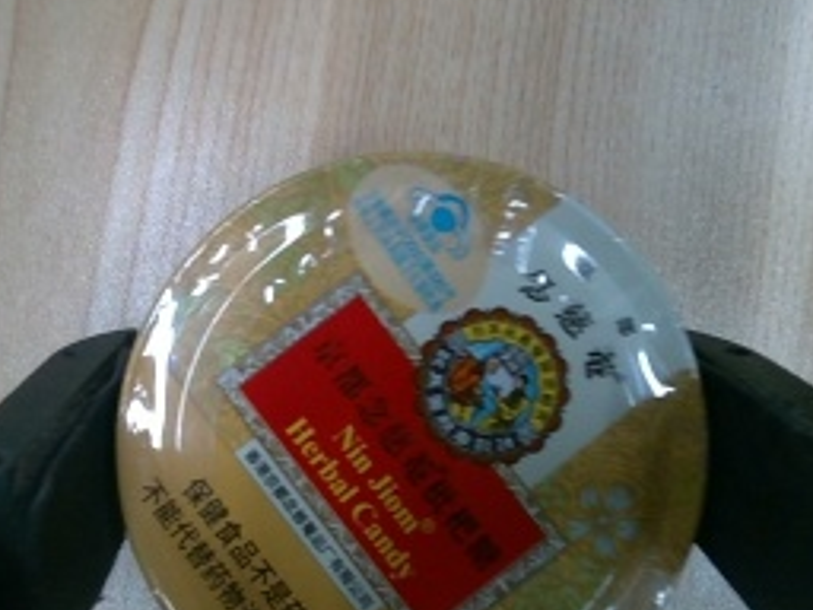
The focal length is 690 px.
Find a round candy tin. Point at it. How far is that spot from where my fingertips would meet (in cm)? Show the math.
Where the fingertips would meet: at (383, 376), depth ≈ 11.4 cm
Round candy tin: at (411, 417), depth ≈ 7.3 cm
Ahead = object depth − fingertip depth = 7.3 − 11.4 = -4.1 cm
Right of the fingertips ≈ 0.0 cm
Down from the fingertips ≈ 0.2 cm
Distance = √(ahead² + right² + down²) = √((-4.1)² + 0.0² + 0.2²) = 4.1 cm
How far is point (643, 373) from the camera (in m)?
0.074
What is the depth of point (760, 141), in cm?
10.6
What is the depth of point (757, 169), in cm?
10.6
